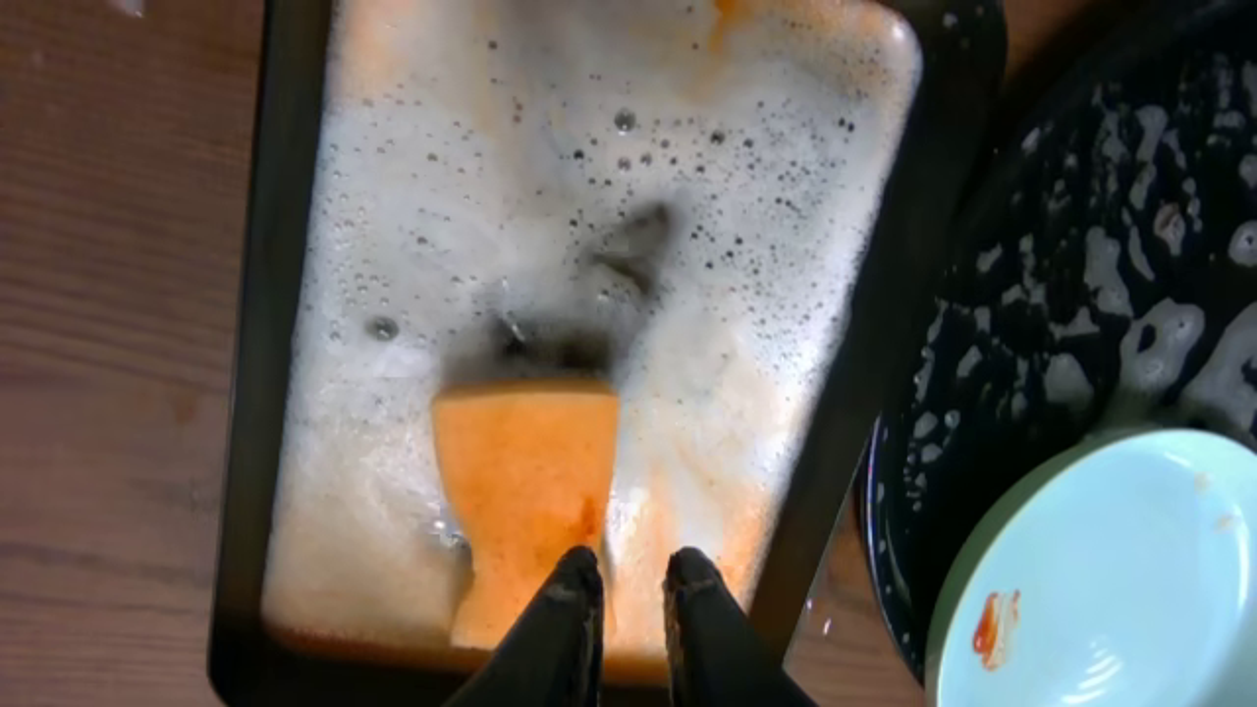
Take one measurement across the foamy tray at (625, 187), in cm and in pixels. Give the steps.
Actual size ≈ 22.0 cm
Edge pixels: (240, 350), (904, 350)
Size in pixels = 904 - 240 = 664 px
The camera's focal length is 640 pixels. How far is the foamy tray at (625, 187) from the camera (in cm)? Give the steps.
Distance from the camera = focal length * actual size / size in pixels = 640 * 22.0 / 664 = 21.2 cm
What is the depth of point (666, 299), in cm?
21.0
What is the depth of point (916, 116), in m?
0.204
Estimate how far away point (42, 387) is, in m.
0.197
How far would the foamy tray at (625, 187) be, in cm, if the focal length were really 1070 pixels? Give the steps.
Distance from the camera = focal length * actual size / size in pixels = 1070 * 22.0 / 664 = 35.5 cm
